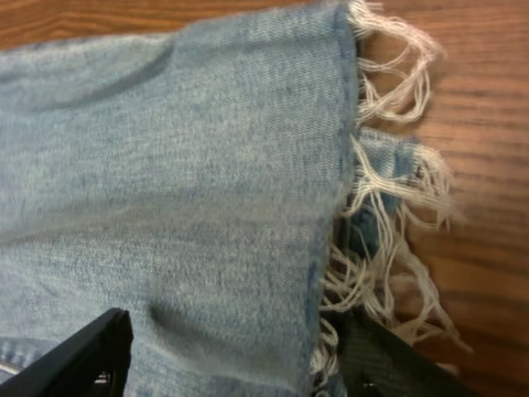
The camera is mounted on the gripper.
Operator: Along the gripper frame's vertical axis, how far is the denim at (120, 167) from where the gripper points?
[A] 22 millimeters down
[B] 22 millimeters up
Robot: [B] 22 millimeters up
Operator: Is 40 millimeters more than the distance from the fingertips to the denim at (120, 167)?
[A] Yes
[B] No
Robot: [B] No
